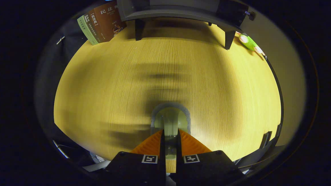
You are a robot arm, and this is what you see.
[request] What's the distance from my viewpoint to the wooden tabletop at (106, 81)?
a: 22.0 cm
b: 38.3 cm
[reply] a: 22.0 cm
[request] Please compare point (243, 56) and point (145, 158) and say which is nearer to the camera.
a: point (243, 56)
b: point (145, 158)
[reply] b: point (145, 158)
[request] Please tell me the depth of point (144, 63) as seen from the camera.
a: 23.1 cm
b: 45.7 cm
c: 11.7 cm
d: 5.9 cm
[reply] a: 23.1 cm
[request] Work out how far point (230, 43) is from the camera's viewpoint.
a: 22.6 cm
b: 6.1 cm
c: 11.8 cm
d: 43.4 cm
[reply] a: 22.6 cm
